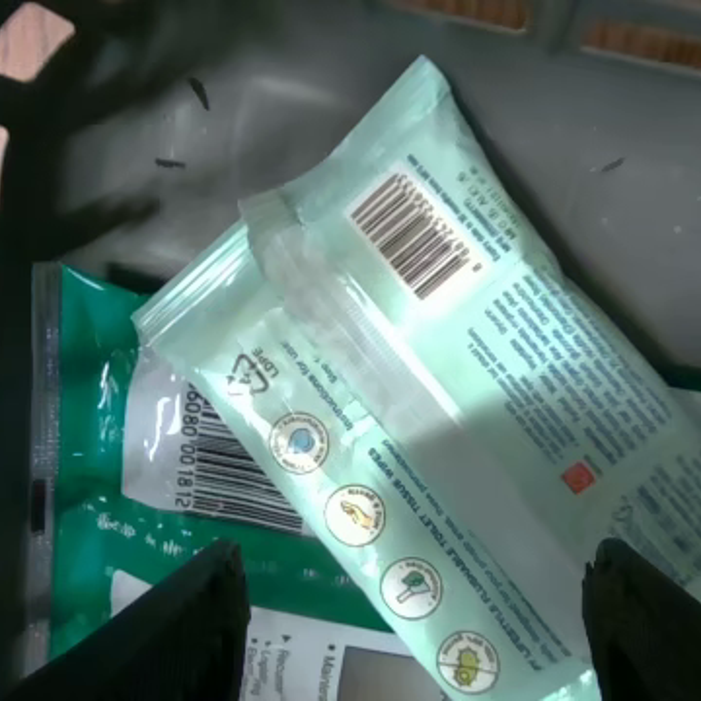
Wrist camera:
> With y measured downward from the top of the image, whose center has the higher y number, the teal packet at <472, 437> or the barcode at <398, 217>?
the teal packet
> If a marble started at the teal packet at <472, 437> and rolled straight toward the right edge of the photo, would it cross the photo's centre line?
no
